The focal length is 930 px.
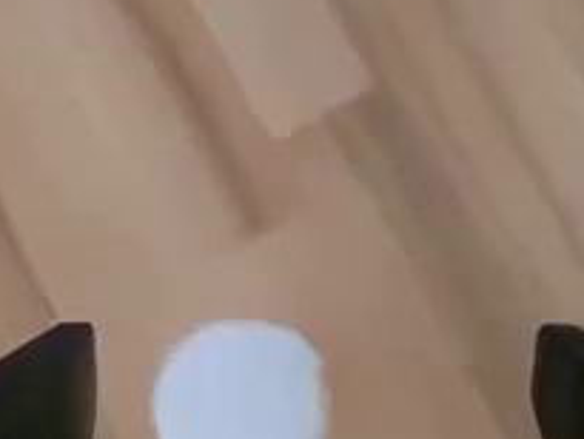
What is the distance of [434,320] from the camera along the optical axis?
0.994 ft

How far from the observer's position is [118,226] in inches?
12.52

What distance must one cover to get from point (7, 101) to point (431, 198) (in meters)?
0.156

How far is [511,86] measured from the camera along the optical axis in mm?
311

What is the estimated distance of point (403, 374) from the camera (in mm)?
302

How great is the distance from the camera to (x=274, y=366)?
241mm

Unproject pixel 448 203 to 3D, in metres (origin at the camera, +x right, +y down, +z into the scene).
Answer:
(0.051, -0.005, 0.308)

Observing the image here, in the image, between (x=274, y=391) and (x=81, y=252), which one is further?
(x=81, y=252)

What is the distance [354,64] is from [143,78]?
0.075 metres

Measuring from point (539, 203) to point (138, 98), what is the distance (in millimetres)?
142

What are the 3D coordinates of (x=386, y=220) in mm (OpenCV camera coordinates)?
(31, 0, 309)

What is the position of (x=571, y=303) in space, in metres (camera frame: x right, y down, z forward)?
(0.089, 0.027, 0.299)

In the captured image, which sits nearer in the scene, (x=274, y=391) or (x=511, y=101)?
(x=274, y=391)

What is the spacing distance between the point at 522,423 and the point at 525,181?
3.06 inches

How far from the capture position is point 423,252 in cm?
30.6

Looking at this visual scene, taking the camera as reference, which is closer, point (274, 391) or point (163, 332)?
point (274, 391)

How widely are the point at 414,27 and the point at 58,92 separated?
12.8cm

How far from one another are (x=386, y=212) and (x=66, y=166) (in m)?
0.113

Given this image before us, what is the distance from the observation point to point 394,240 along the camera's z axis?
12.11 inches

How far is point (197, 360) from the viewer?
9.55 inches

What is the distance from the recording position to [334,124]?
315 millimetres
